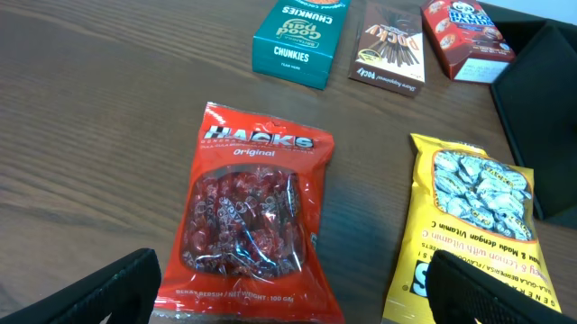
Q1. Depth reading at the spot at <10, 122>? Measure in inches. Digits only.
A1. 9.1

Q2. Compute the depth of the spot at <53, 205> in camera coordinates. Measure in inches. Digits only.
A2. 7.8

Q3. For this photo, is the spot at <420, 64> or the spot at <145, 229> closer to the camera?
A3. spot at <145, 229>

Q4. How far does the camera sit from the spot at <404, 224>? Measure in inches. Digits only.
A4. 8.9

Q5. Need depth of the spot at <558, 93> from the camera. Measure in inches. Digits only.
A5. 10.0

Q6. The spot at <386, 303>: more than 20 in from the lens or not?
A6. no

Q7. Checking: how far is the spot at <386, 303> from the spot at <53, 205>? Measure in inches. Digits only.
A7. 9.1

